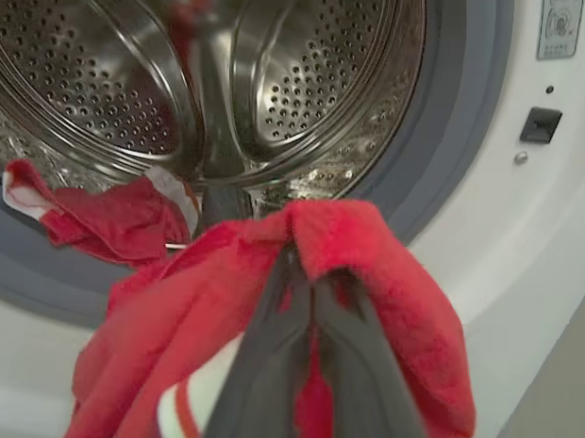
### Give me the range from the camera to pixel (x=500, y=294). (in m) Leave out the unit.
0.305

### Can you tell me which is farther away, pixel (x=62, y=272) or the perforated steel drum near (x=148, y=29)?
perforated steel drum near (x=148, y=29)

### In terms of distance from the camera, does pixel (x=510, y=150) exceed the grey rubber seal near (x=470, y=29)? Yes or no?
yes

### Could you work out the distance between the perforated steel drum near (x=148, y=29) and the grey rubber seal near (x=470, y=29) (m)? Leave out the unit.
0.368

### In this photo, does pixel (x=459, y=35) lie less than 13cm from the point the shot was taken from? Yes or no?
no

